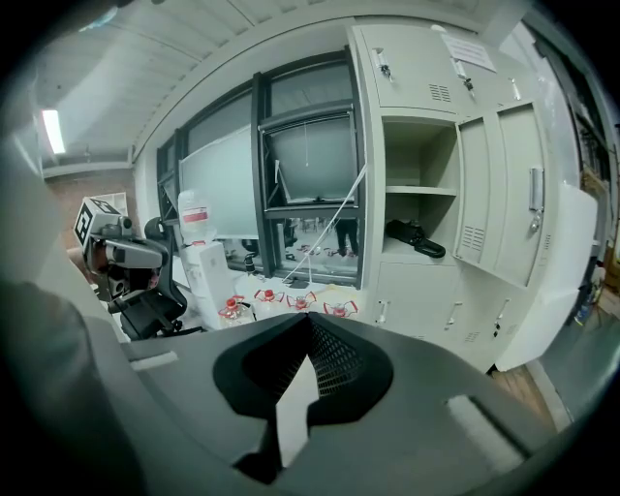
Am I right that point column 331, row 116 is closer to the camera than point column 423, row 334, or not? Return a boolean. False
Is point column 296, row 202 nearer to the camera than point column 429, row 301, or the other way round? point column 429, row 301
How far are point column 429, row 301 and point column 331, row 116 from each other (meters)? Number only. 1.35
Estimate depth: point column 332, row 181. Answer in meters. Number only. 1.32
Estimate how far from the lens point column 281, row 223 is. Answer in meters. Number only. 1.51
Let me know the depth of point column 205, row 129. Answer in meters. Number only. 1.48
